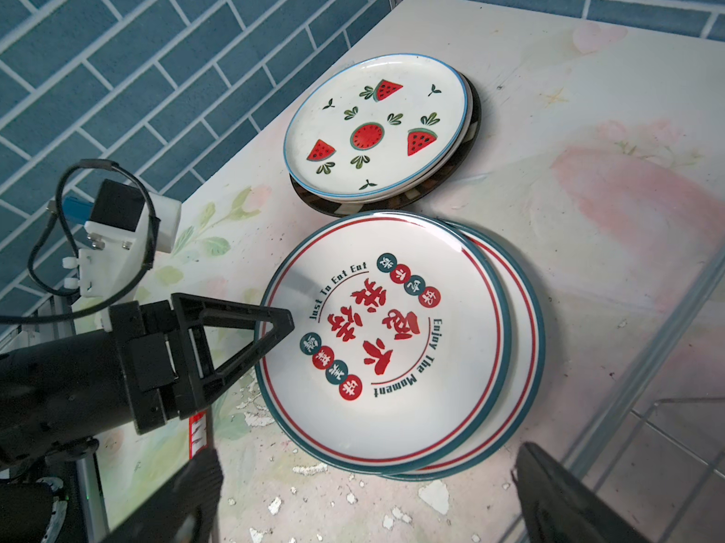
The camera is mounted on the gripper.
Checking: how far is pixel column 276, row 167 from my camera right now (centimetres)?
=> 44.4 centimetres
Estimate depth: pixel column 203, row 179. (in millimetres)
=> 535 millimetres
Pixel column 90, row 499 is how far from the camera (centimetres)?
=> 29.8 centimetres
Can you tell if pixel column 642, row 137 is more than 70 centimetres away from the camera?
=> no
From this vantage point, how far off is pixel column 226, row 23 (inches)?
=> 17.7 inches
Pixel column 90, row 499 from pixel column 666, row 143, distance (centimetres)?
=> 61.8 centimetres
